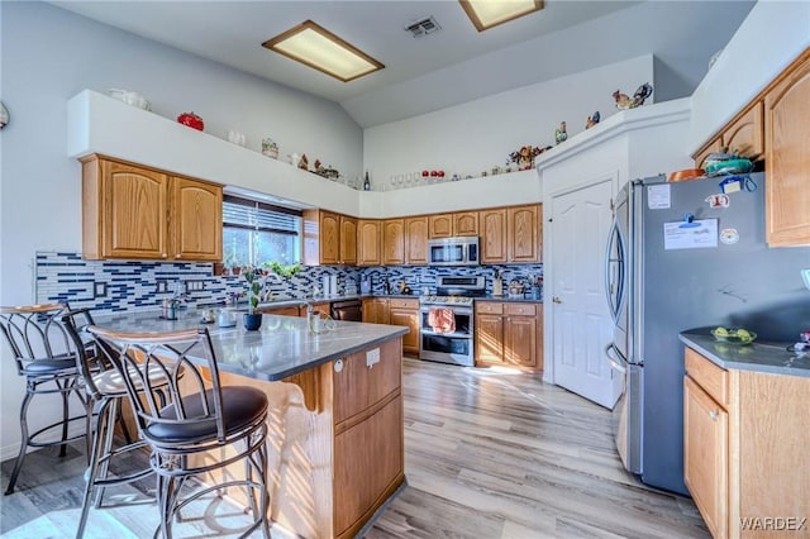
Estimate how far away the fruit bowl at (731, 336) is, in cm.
163.4
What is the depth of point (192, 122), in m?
3.127
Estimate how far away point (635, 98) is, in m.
2.934
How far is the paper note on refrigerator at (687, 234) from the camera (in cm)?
182.8
